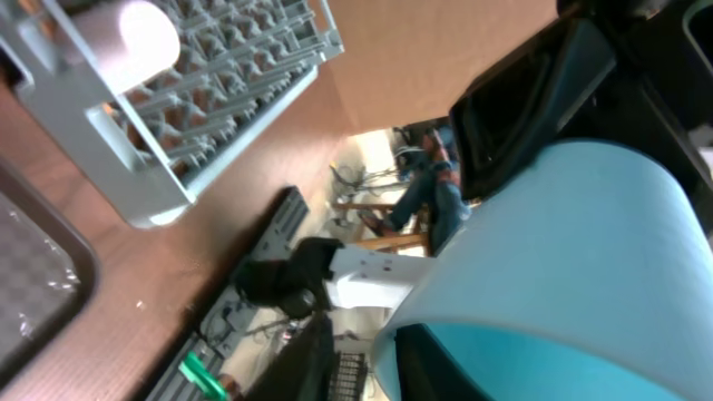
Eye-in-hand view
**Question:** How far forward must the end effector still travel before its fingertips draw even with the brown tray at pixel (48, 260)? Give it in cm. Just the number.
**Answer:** 18.9

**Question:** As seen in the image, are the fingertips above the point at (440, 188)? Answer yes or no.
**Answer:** No.

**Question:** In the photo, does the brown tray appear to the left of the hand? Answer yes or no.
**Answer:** Yes.

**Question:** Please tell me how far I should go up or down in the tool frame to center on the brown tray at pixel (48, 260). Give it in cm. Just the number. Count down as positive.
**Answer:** 11.4

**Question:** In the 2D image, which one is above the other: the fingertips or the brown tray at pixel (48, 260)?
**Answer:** The brown tray at pixel (48, 260).

